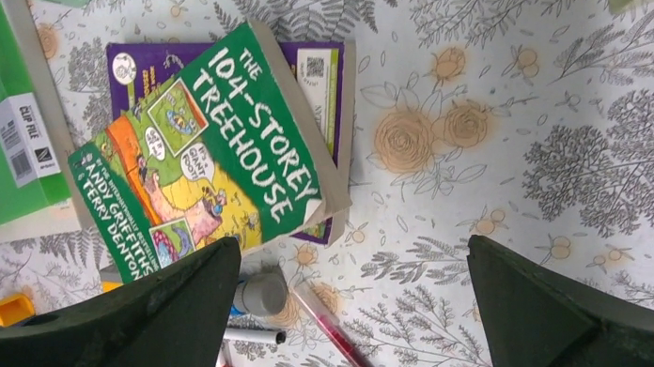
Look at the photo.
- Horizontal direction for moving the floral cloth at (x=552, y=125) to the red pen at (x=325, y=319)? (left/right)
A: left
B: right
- A: left
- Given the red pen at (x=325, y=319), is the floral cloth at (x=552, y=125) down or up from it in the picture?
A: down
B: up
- B: up
